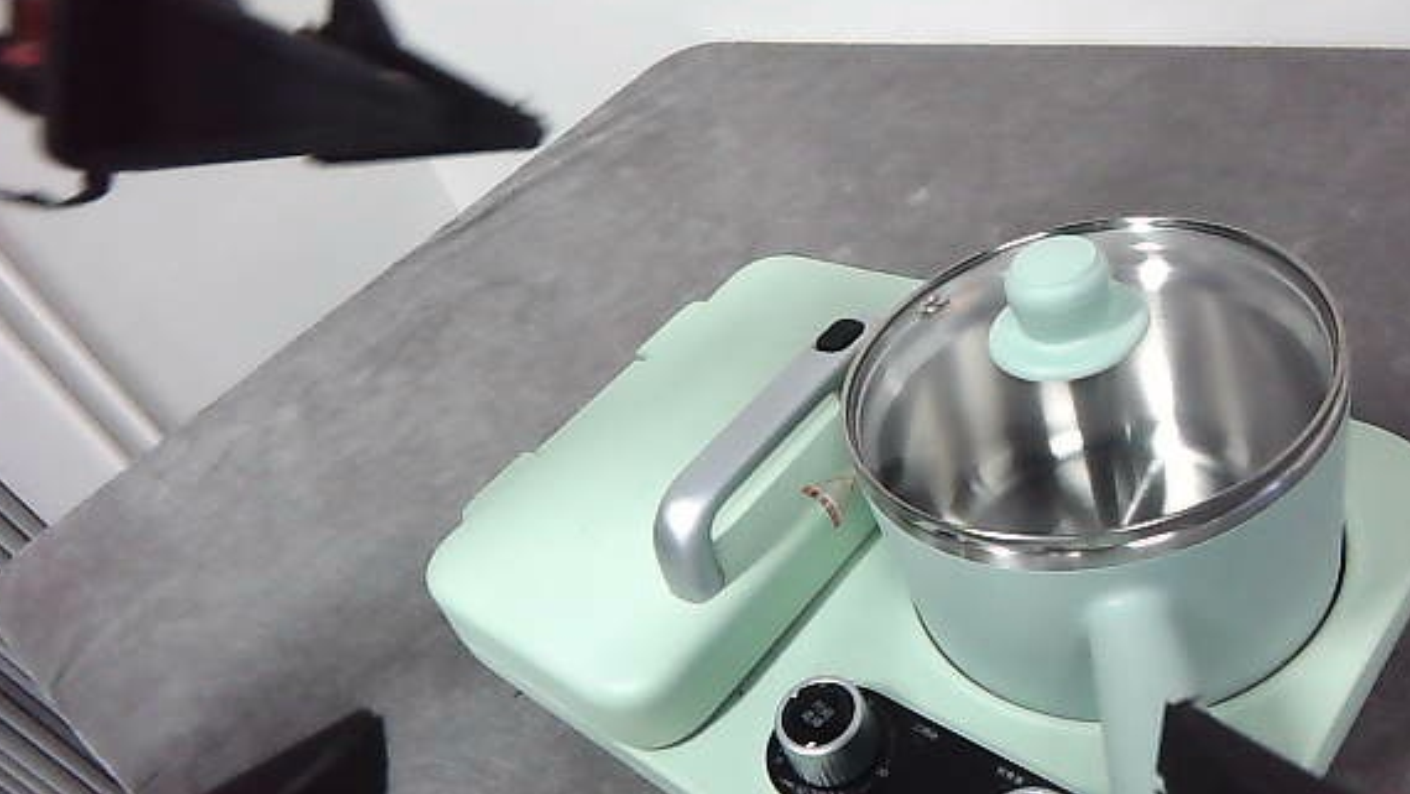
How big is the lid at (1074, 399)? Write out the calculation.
Physical size: about 15.0 cm
Edges: (853, 458), (1338, 329)
Apparent size = sqrt((1338 - 853)^2 + (458 - 329)^2) = 502 px
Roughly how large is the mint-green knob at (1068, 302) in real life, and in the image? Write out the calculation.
Physical size: about 4.3 cm
Edges: (1068, 236), (1068, 379)
Apparent size = 379 - 236 = 143 px
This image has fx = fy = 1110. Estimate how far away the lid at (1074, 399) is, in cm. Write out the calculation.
Distance from the camera = focal length * physical size / apparent size = 1110 * 15.0 / 502 = 33.2 cm
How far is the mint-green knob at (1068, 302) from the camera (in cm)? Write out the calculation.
Distance from the camera = focal length * physical size / apparent size = 1110 * 4.3 / 143 = 33.4 cm
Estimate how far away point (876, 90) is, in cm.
89.3
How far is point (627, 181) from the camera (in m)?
0.93
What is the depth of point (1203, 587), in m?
0.32
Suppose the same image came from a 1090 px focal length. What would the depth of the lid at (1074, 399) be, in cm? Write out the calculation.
Distance from the camera = focal length * physical size / apparent size = 1090 * 15.0 / 502 = 32.6 cm
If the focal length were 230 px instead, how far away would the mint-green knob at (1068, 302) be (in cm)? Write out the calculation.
Distance from the camera = focal length * physical size / apparent size = 230 * 4.3 / 143 = 6.9 cm
